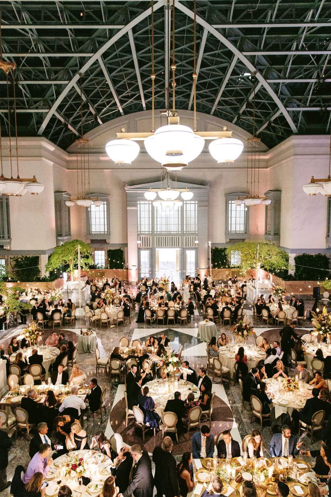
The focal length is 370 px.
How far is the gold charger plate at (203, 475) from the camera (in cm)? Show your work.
Endpoints: (194, 475), (210, 475)
Actual span ≈ 23.9 cm
Apparent span = 210 − 194 = 16 px
Depth = focal length × actual span / apparent span = 370 × 23.9 / 16 = 552.7 cm
